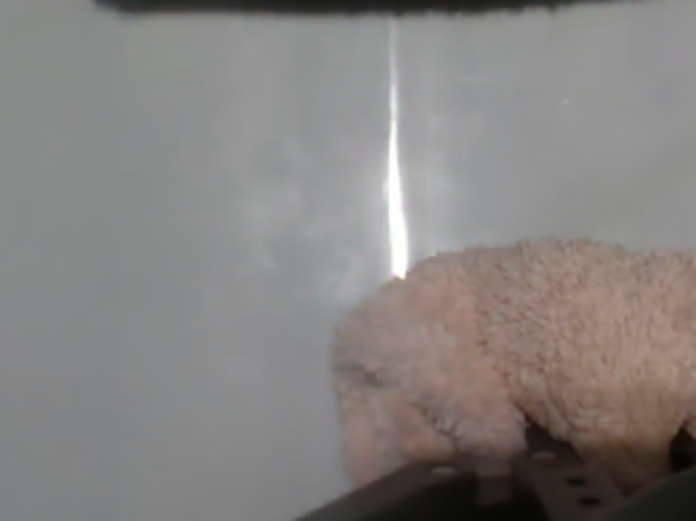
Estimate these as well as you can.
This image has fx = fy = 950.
**If I drew a straight line from the surface at (47, 40) to the surface at (85, 45), how long would it be?**
About 0.9 cm

**What is the distance between the camera and the surface at (85, 45)?**
About 24.3 cm

**Estimate the distance between the camera and the surface at (150, 82).**
About 24.2 cm

**Depth estimate for the surface at (47, 40), please.**
About 24.4 cm

**How far away does the surface at (484, 351) sit from the point where this was shot?**
About 15.6 cm

**What's the depth of the surface at (301, 248) in this frame?**
About 23.6 cm

**How far away does the surface at (575, 3) sit from the point where this was shot?**
About 23.7 cm

**Let me know the depth of the surface at (41, 297).**
About 23.8 cm

